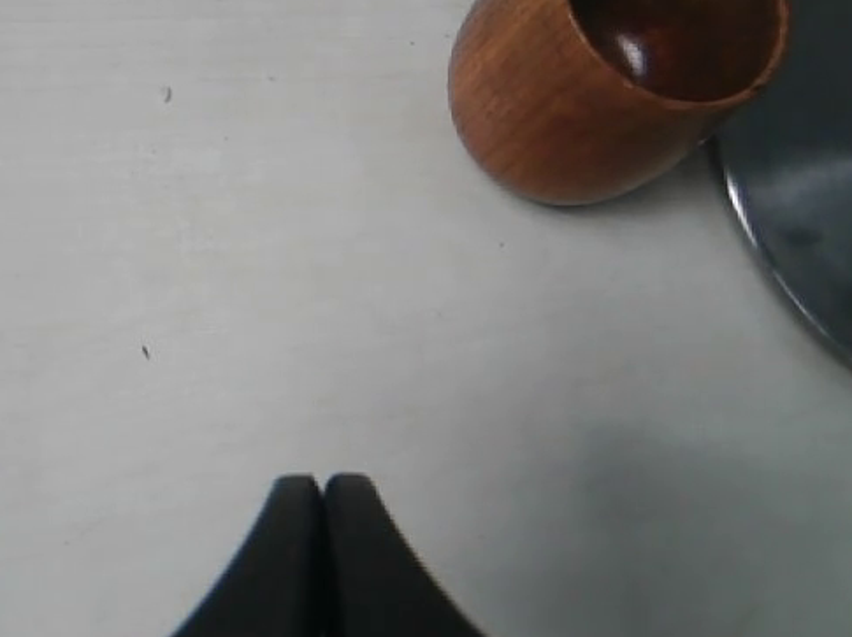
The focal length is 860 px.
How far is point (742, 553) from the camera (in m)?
0.272
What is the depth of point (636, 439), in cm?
27.2
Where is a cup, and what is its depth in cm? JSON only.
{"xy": [592, 83], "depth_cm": 21.0}
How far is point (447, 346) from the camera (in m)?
0.264
